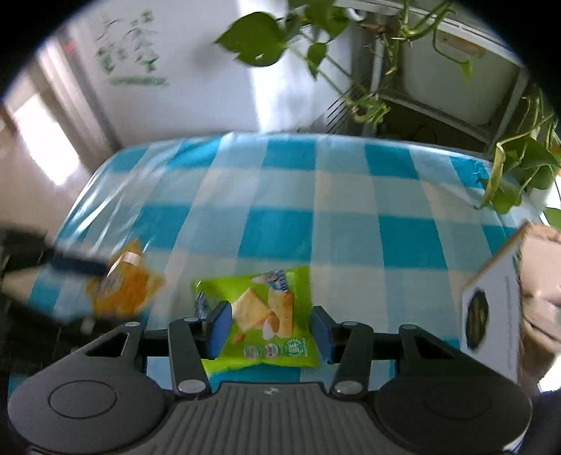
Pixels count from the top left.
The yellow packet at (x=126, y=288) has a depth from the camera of seven inches.
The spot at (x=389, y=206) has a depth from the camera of nine inches.
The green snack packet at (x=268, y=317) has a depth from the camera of six inches.
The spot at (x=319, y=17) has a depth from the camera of six inches.
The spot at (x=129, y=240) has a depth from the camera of nine inches.
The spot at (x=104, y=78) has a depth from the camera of sixteen inches.
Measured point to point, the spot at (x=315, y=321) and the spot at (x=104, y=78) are twenty-three inches apart.
